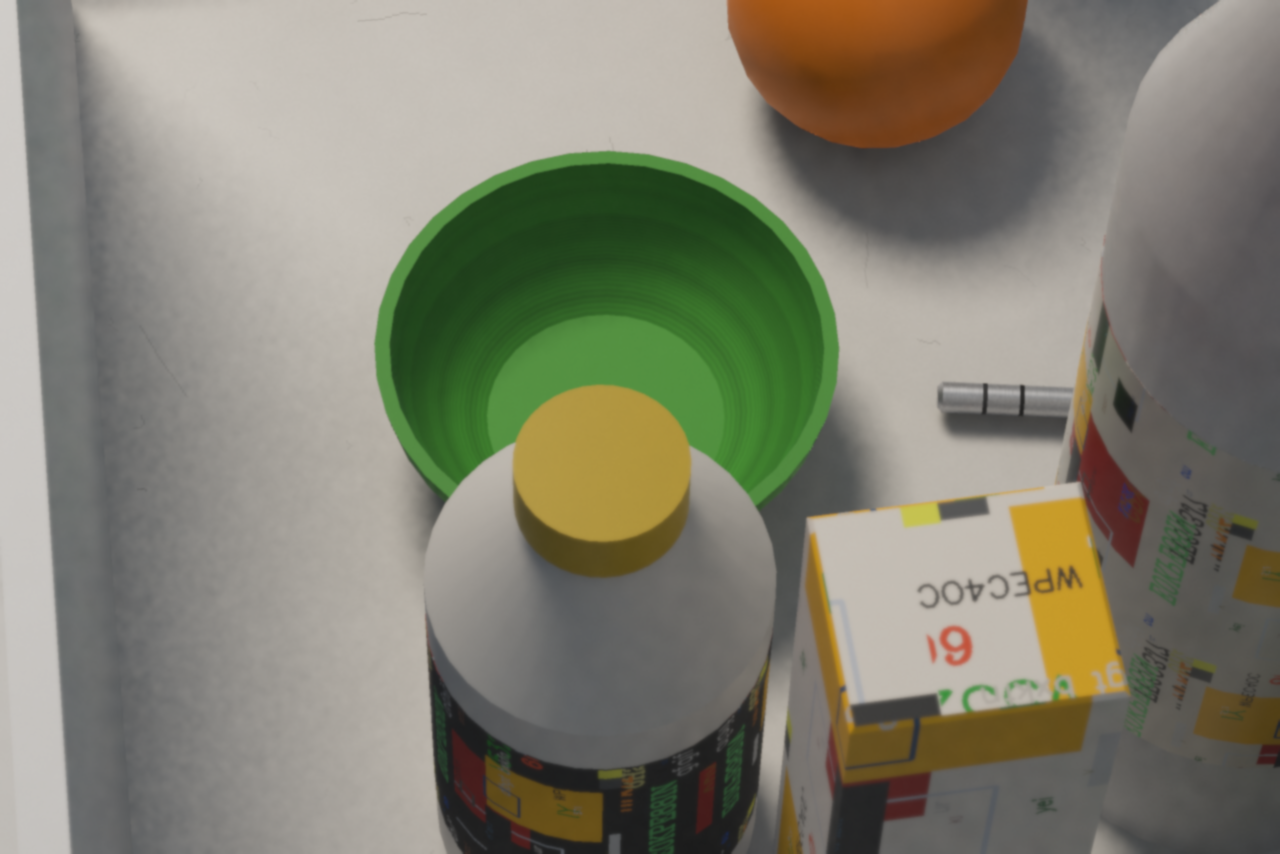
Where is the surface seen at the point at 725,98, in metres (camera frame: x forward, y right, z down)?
(0.939, 0.018, -0.070)

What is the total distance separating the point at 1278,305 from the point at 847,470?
215mm

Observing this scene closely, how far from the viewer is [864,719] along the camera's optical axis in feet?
2.196

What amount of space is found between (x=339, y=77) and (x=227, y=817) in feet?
0.567

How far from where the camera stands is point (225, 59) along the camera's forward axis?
94.2 centimetres

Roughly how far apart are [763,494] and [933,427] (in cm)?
5.9

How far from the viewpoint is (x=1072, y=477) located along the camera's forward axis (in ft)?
2.584

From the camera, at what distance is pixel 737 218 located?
2.924 ft

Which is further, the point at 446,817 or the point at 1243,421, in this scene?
the point at 446,817

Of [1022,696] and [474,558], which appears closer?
[1022,696]

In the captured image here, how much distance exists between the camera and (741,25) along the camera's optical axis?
906mm

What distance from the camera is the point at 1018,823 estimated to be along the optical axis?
70.8 centimetres

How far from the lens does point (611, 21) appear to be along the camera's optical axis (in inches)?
37.32

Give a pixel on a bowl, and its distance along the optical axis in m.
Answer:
(607, 310), 0.907 m

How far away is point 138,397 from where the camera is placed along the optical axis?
90.0 cm

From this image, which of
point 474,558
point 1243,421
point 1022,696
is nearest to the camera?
point 1022,696

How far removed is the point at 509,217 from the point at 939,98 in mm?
91

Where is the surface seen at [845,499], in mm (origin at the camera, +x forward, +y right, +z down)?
(891, 41, 15)
